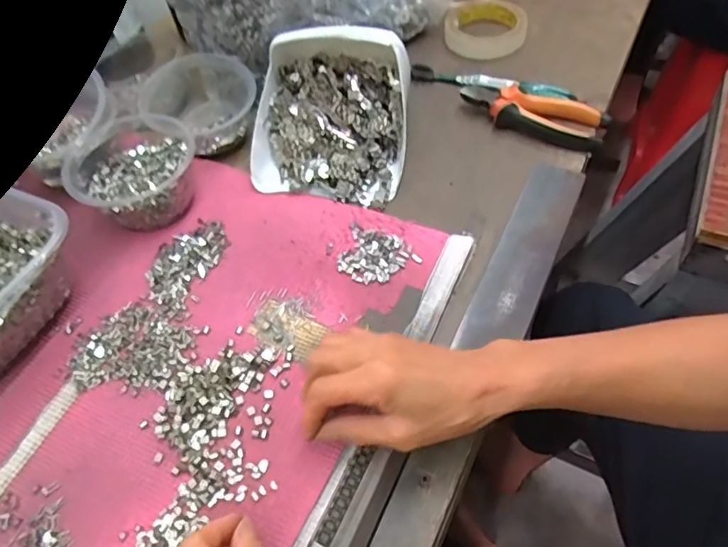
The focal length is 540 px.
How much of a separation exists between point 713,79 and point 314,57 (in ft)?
3.113

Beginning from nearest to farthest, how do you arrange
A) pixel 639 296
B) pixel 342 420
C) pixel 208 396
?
pixel 342 420
pixel 208 396
pixel 639 296

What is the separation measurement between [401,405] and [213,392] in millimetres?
158

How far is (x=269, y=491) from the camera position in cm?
36.2

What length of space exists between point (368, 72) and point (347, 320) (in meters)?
0.298

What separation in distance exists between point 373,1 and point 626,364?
1.646 ft

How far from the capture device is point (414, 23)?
65.8 cm

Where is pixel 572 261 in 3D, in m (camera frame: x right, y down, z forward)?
(0.408, -0.023, 1.056)

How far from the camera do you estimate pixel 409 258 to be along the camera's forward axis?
465mm

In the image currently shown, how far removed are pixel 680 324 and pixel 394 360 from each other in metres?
0.196

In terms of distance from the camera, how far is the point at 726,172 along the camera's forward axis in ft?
1.821

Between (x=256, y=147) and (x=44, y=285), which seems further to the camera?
(x=256, y=147)

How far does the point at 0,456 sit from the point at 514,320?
0.402 m

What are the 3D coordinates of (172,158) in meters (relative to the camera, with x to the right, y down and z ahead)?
(-0.177, -0.106, 0.498)

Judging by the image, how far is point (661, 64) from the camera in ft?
5.191

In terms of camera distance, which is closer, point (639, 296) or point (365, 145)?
point (365, 145)

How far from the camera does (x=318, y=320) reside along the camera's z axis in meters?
0.440

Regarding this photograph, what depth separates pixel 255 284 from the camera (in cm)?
47.0

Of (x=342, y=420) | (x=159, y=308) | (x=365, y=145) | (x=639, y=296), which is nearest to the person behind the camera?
(x=342, y=420)

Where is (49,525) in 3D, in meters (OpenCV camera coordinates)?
(-0.211, 0.169, 0.362)

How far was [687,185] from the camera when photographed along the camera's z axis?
2.599 ft

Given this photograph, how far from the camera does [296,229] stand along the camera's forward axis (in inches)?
19.69

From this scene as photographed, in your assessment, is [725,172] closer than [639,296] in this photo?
Yes
